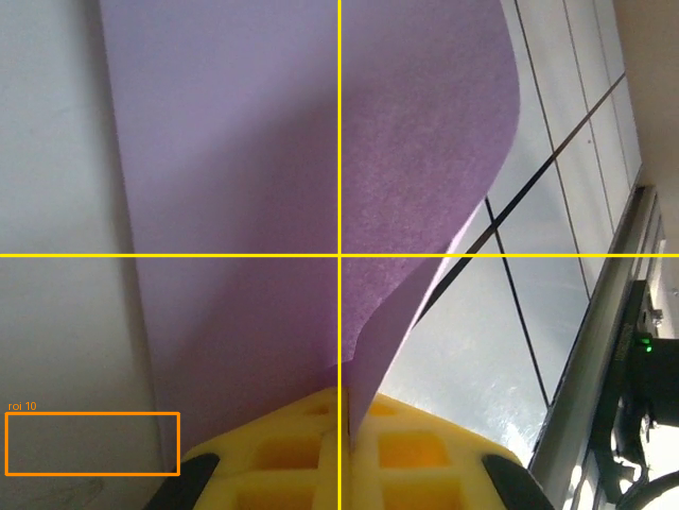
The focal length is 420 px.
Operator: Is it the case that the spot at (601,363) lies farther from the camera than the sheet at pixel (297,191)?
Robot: yes
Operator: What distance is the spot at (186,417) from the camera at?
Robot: 0.077 metres
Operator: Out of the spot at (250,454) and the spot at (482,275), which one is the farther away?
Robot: the spot at (482,275)
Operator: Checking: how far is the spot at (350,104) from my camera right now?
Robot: 0.094 metres
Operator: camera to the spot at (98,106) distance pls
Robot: 0.071 metres
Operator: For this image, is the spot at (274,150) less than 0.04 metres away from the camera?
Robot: no
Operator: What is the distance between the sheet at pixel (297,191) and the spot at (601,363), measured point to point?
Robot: 0.274 metres
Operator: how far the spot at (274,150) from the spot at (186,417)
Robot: 0.056 metres
